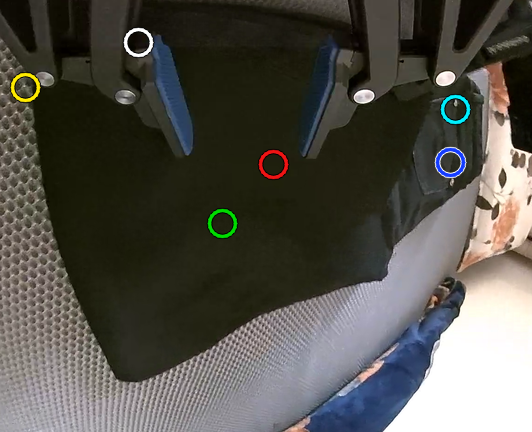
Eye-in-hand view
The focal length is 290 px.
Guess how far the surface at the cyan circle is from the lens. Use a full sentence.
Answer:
In camera coordinates, the surface at the cyan circle has a depth of 30.4 centimetres.
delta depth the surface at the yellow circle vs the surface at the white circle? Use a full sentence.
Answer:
The depth of the surface at the yellow circle minus the depth of the surface at the white circle comes out to 2.7 centimetres.
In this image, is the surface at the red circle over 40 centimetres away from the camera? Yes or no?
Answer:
no
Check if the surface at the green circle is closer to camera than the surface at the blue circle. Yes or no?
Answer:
yes
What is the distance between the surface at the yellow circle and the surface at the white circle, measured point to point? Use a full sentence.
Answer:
As the crow flies, the surface at the yellow circle to the surface at the white circle is 8.4 centimetres.
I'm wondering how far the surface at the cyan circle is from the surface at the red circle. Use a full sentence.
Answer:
From the surface at the red circle to the surface at the cyan circle it is 30.3 centimetres.
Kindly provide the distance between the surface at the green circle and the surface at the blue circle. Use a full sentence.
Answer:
The surface at the green circle and the surface at the blue circle are 33.1 centimetres apart.
